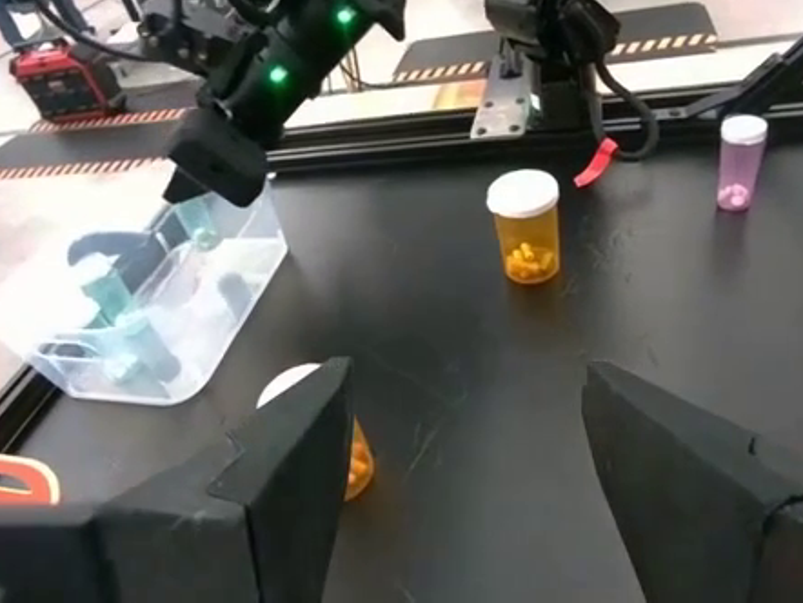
- Is the amber bottle at (522,227) less than 50 centimetres from the gripper's fingertips?
A) No
B) Yes
- B)
